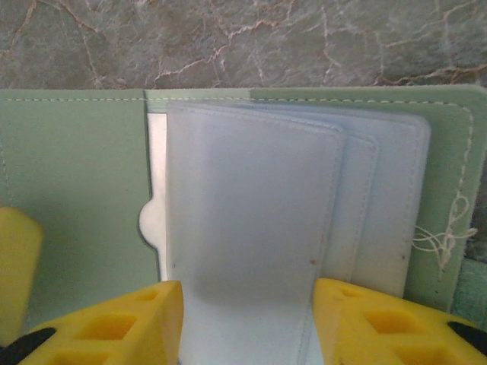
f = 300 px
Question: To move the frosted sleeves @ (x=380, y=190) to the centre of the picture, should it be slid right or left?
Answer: Left

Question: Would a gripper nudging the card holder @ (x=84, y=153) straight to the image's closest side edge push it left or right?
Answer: Left

